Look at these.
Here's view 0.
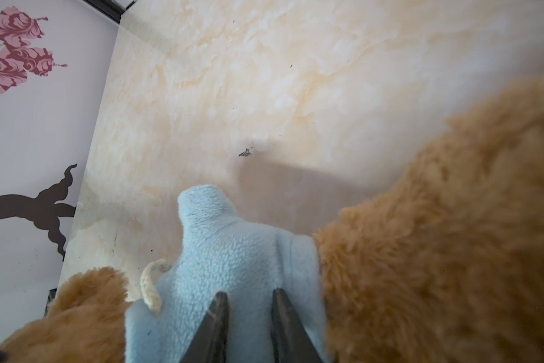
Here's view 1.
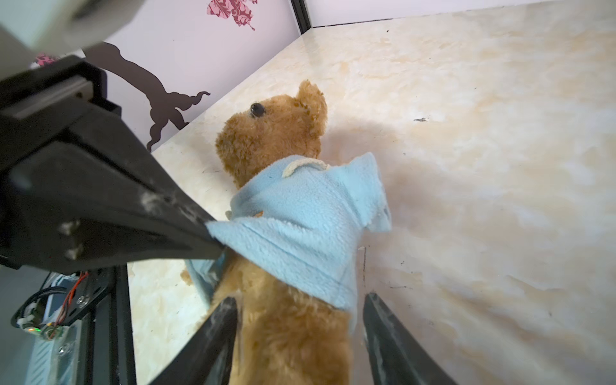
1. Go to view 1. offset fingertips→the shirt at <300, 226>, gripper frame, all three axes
0 centimeters right; 1 centimeter up; 4 centimeters forward
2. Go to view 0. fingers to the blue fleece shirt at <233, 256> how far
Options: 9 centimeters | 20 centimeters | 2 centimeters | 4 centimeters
2 centimeters
